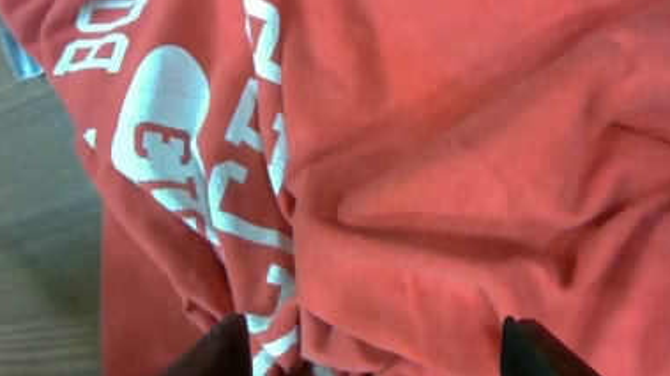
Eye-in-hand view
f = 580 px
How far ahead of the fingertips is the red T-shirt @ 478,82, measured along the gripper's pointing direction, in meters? 0.143
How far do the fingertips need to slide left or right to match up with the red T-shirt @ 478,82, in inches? right by 1.3
